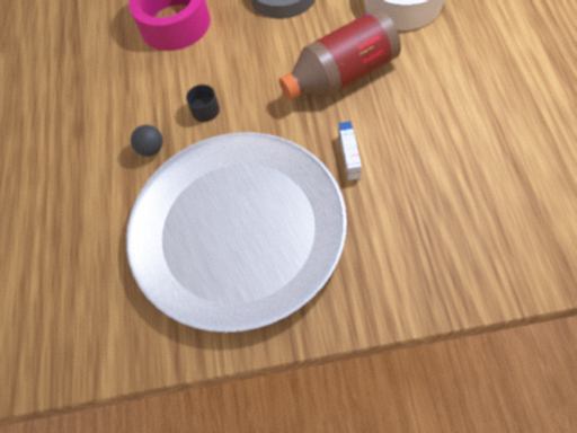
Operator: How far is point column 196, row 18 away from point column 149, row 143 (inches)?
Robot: 8.1 in
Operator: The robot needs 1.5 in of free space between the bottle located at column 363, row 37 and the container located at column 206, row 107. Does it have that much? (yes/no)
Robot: yes
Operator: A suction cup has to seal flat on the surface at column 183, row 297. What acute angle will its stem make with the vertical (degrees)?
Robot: 20°
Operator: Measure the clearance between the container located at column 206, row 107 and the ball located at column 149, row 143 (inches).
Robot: 1.9 in
